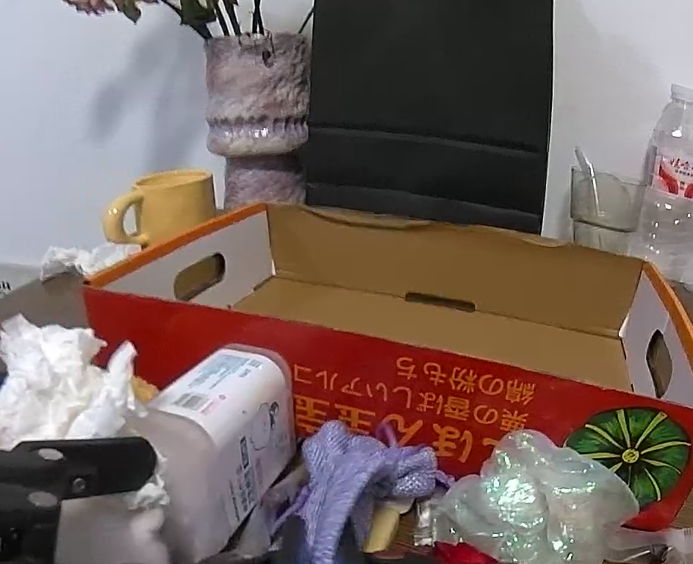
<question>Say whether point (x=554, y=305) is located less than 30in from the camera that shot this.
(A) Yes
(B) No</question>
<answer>A</answer>
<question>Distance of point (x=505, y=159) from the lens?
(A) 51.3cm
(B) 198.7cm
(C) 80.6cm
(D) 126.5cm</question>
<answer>A</answer>
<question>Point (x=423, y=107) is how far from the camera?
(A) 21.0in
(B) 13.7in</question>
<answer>A</answer>
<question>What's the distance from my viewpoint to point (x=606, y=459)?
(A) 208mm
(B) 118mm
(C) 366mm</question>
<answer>A</answer>
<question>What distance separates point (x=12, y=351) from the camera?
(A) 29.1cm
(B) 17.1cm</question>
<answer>B</answer>
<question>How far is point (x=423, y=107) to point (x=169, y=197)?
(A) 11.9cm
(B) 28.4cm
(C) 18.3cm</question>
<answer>B</answer>
